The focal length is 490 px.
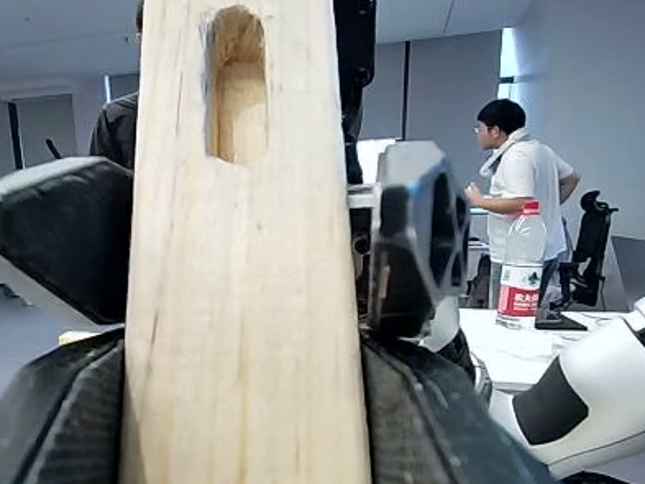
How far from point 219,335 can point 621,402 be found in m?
0.302

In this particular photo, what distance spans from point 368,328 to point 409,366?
2.5cm

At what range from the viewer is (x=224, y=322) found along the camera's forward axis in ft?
0.258

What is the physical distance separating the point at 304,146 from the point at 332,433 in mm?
50

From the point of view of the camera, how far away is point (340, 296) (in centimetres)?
8.3

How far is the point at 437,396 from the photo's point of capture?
72mm

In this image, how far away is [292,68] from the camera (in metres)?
0.099

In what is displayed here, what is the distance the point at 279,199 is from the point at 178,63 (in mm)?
35

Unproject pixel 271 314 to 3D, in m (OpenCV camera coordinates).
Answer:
(-0.008, 0.012, 0.080)

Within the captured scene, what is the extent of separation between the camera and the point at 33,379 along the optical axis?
0.222 feet

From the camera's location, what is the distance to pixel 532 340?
97.5cm

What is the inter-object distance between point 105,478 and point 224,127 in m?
0.068

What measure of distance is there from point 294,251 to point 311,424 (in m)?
0.029

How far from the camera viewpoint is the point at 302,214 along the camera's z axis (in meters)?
0.088

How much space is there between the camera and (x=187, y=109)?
0.310 feet

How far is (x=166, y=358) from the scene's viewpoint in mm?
75

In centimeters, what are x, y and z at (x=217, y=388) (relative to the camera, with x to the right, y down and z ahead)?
(-1.6, 2.3, 7.4)

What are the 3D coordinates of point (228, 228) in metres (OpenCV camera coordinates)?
(-0.016, -0.002, 0.085)
